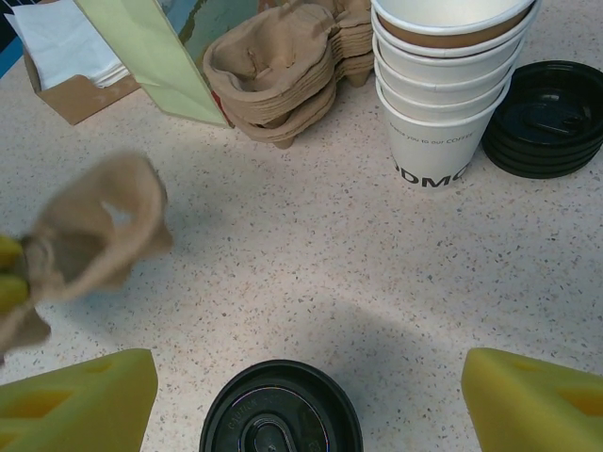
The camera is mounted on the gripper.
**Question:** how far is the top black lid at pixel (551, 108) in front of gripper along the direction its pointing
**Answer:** Around 9.7in forward.

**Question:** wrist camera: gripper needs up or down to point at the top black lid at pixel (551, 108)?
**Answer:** Direction: up.

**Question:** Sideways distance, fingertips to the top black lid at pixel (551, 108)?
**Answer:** Best guess: 8.0in right.

